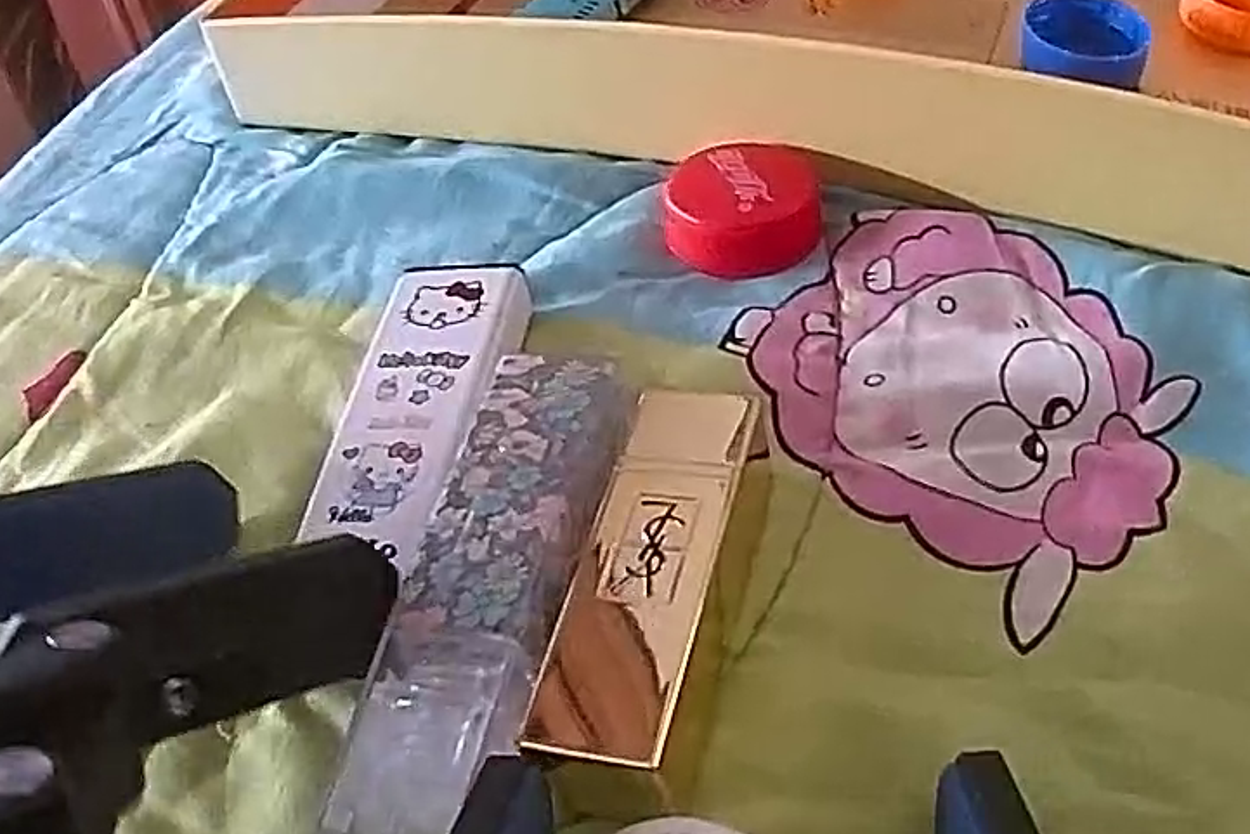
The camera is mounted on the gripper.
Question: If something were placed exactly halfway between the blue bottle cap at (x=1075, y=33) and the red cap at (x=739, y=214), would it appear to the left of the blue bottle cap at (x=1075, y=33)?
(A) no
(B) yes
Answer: (B)

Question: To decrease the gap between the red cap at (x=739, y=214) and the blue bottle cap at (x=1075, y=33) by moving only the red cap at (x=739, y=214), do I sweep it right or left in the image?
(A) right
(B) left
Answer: (A)

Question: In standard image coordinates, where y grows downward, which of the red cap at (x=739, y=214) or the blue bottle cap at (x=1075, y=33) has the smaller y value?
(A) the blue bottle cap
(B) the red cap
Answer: (A)

